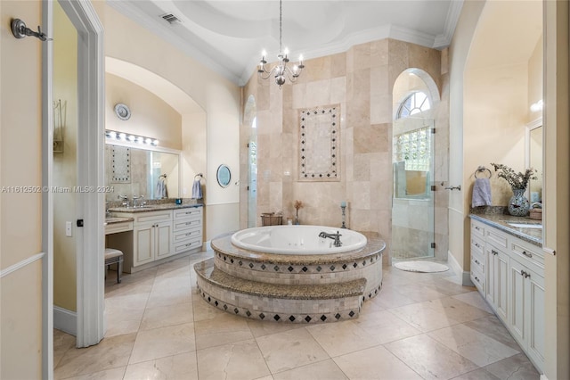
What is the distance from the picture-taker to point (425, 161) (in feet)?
14.2

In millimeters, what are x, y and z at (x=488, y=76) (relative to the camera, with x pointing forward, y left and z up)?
(2992, -2257, 1259)

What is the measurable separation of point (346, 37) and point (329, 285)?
11.7ft

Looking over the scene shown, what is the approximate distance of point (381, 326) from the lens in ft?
7.25

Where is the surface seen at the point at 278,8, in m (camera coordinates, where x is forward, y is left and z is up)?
(3.54, 0.09, 2.38)

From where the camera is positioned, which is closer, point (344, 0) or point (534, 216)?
point (534, 216)

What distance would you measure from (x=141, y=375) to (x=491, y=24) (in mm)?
3910

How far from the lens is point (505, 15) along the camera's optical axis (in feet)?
7.78

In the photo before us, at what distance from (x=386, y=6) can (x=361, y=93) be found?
1.06 meters

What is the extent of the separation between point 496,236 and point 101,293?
3.21 m

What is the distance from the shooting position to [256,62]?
189 inches

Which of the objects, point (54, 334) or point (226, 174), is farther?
point (226, 174)

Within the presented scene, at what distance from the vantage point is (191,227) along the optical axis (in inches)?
180

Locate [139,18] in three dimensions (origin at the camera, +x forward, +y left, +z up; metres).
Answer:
(3.51, 1.89, 2.23)

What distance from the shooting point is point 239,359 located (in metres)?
1.80

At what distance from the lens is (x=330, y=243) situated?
3578 mm

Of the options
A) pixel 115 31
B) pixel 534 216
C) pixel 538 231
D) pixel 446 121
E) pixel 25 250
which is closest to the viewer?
pixel 25 250

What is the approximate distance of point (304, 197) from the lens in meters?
4.46

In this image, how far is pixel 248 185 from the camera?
5.50 m

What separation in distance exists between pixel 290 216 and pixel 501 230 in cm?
284

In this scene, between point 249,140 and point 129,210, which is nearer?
point 129,210

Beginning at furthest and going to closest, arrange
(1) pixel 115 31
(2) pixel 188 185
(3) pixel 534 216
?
(2) pixel 188 185, (1) pixel 115 31, (3) pixel 534 216

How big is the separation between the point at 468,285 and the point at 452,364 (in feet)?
5.63
